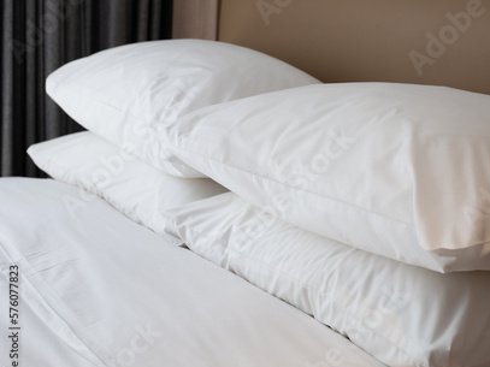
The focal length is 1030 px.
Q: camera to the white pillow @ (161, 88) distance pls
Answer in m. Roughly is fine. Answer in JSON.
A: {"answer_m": 2.2}
